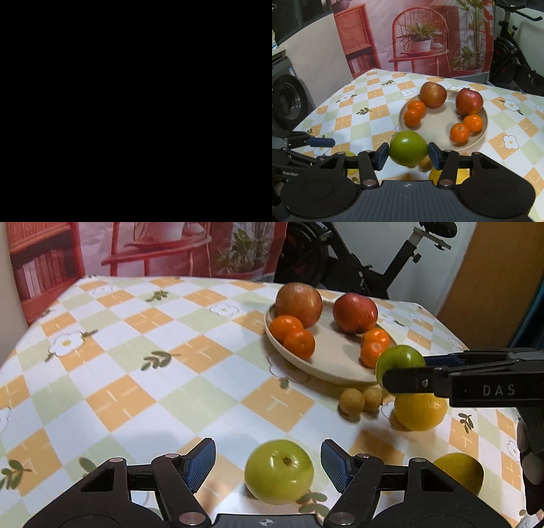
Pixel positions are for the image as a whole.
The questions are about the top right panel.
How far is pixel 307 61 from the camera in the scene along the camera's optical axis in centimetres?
88.2

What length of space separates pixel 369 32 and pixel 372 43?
0.076 m

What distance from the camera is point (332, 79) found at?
1.079 meters

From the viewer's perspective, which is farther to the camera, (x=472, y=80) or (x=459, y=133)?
(x=472, y=80)

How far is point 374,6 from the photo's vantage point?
1.936 feet

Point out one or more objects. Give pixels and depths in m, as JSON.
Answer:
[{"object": "beige plate", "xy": [484, 127], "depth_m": 0.226}]

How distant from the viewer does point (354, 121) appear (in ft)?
1.104

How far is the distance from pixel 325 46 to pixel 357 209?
4.118ft

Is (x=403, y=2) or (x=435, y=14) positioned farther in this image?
(x=435, y=14)

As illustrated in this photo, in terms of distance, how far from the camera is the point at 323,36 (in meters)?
0.816

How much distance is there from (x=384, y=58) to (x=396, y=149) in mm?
811

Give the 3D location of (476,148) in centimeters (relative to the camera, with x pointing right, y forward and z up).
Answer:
(13.1, 21.8, -7.0)

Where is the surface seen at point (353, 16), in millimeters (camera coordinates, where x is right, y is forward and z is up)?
(-329, 594, 577)

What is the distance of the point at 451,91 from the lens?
0.334 m

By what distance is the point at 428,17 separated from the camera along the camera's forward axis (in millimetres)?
710

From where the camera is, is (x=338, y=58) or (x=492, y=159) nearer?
(x=492, y=159)

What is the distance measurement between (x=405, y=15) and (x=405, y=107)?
70.5 centimetres

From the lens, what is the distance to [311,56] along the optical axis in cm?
87.7
